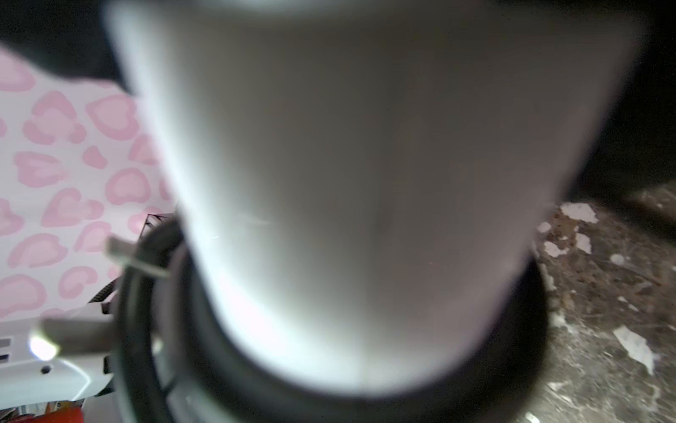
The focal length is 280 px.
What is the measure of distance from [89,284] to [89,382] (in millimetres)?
384

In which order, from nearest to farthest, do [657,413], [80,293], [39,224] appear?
[657,413]
[39,224]
[80,293]

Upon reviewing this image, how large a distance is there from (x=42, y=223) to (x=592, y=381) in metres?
0.702

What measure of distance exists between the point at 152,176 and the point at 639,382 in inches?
26.95

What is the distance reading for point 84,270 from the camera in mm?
510

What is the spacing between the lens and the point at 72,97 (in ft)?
1.401

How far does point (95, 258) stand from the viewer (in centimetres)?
51.7

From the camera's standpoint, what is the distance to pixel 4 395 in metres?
0.207

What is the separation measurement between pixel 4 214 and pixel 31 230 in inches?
1.49

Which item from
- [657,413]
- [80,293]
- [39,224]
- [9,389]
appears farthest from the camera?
[80,293]

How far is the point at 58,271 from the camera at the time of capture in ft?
1.579

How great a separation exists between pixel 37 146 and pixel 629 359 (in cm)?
70.7

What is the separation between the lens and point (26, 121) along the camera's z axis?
1.314 ft

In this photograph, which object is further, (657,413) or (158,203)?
(158,203)

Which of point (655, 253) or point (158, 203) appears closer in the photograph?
point (655, 253)

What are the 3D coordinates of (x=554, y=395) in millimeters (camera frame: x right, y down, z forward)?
(158, 125, 210)

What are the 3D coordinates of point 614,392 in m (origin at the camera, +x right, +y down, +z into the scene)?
(0.187, 0.114, 0.194)

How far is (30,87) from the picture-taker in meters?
0.392

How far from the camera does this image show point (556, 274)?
221 mm

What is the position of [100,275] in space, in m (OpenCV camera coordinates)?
(-0.449, 0.112, 0.533)

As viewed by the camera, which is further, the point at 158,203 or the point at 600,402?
the point at 158,203

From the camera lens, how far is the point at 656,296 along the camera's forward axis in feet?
0.629

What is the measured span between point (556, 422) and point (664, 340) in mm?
87
